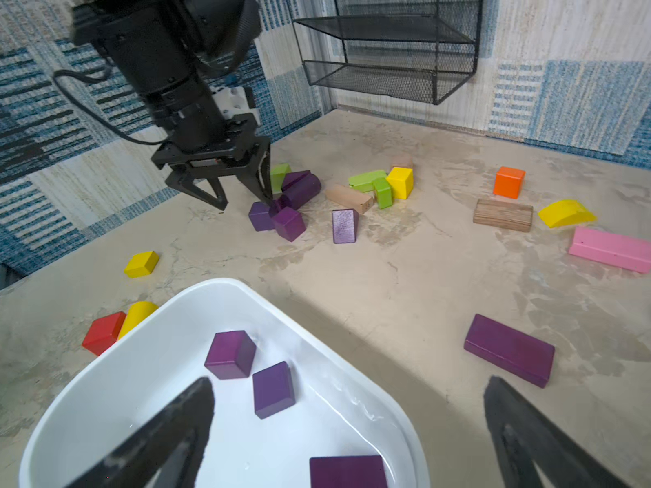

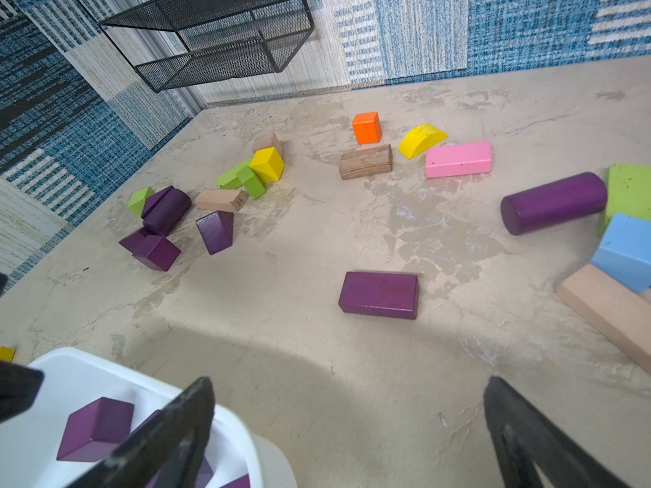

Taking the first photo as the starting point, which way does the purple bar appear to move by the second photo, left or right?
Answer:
left
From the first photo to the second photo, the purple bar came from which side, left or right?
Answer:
right
